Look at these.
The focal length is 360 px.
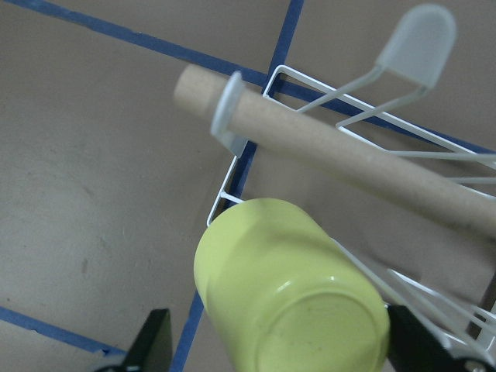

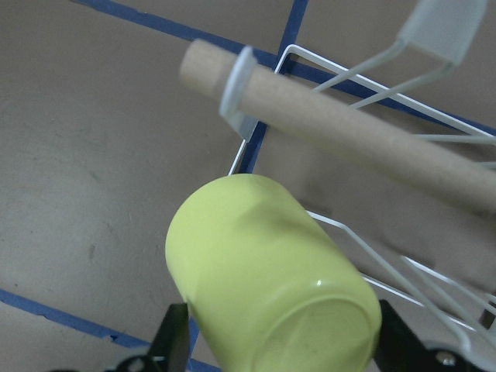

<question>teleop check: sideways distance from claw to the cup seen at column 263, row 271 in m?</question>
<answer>left by 0.007 m</answer>
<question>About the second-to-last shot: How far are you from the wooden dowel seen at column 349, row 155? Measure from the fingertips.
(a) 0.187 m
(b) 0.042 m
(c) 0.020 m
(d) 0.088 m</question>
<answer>(d) 0.088 m</answer>
